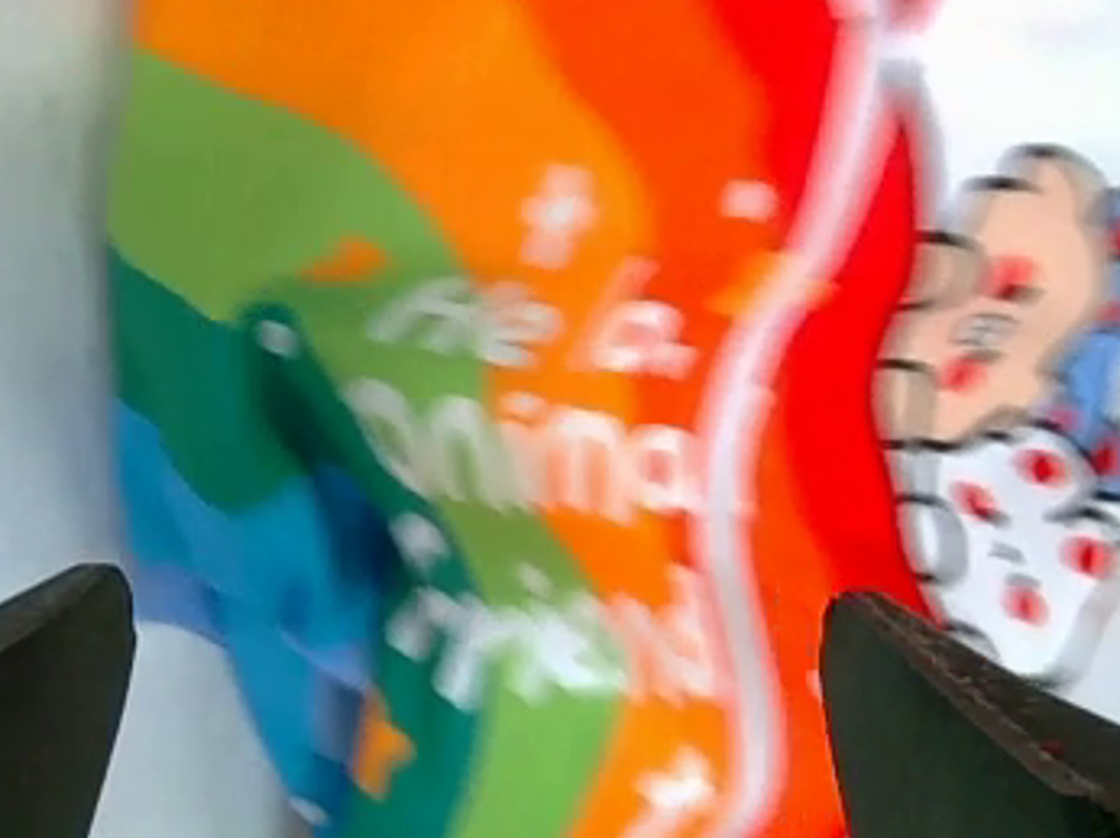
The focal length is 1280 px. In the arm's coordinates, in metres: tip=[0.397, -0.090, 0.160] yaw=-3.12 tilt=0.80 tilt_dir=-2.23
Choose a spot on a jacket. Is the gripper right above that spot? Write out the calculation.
Jacket: at (522, 321)
Spot straight below the gripper: (155, 393)
Gap right in the picture ≈ 0.070 m
Gap up in the picture ≈ 0.011 m
Picture right, in the arm's axes = (cos(yaw), sin(yaw)) = (cos(-3.12), sin(-3.12)) = (-1.000, -0.022)
Picture up, in the arm's axes = (-sin(yaw), cos(yaw)) = (0.022, -1.000)
Move = gap right × picture right + gap up × picture up = 0.070 × (-1.000, -0.022) + 0.011 × (0.022, -1.000) = (-0.070, -0.013) m
Goal = tip + move = (0.397, -0.090) + (-0.070, -0.013) = (0.327, -0.103) m
Length of the move = √((-0.070)² + (-0.013)²) = 0.071 m
Lined up (within 0.02 m)? 0.071 ≥ 0.02, so no
